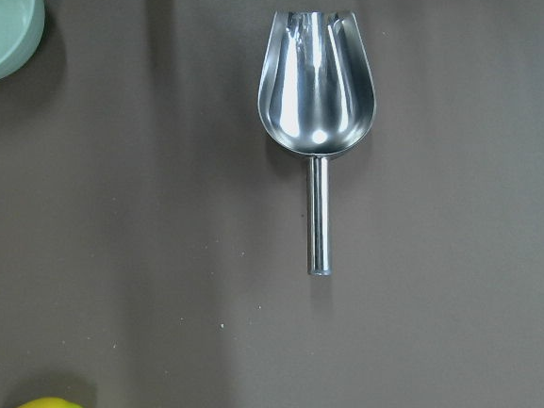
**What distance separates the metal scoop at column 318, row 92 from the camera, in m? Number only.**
0.369

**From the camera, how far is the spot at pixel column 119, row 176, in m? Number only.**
0.396

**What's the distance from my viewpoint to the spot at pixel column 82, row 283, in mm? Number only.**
391

